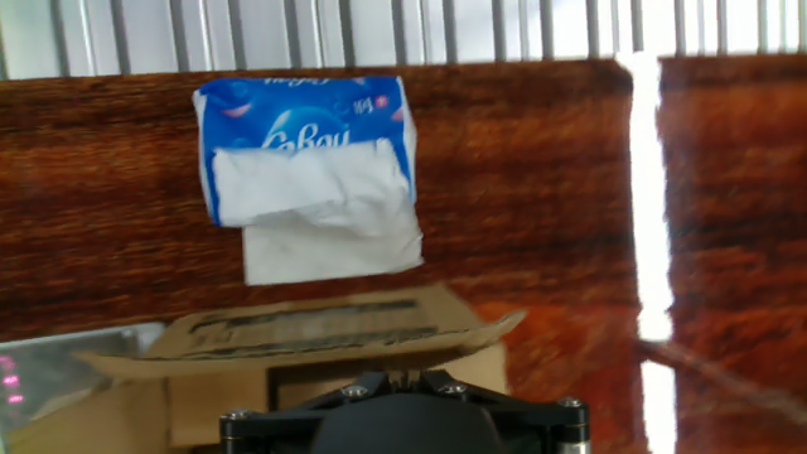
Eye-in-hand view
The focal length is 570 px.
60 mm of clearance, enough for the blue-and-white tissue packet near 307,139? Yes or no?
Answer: No.
